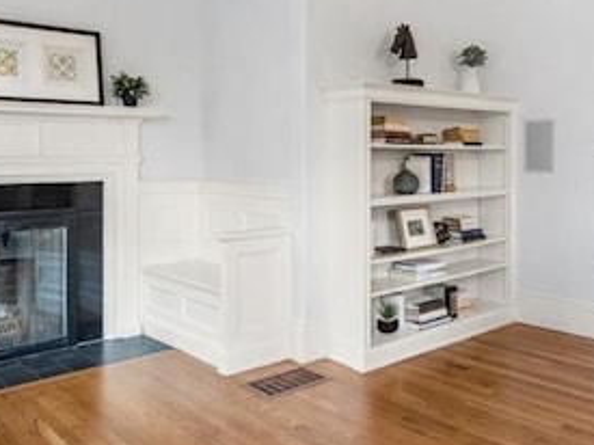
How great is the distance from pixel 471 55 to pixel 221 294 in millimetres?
2140

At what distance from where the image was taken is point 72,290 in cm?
404

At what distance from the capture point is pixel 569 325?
4.10 m

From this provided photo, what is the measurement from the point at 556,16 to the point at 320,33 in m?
1.60

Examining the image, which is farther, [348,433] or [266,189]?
[266,189]

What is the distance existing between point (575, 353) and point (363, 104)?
1831 mm

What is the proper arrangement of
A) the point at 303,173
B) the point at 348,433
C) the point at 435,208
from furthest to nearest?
1. the point at 435,208
2. the point at 303,173
3. the point at 348,433

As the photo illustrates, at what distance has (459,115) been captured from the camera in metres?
4.30

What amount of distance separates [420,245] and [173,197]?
1624mm

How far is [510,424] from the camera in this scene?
281 centimetres

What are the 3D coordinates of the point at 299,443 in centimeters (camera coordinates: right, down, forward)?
(2, 85, 271)

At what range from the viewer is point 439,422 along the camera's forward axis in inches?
112

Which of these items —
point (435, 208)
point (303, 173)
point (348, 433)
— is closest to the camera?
point (348, 433)

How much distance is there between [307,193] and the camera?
11.9 feet

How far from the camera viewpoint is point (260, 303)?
361cm

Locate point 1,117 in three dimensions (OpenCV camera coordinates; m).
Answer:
(-1.58, -0.58, 3.69)

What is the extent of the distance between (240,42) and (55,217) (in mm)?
1501

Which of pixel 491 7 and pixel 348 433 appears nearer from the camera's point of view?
pixel 348 433

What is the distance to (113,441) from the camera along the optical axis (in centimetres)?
278

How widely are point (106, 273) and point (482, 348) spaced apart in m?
2.26

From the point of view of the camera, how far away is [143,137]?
425cm

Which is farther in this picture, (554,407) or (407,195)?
(407,195)

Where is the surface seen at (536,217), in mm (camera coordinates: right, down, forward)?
(1567, -41, 4245)
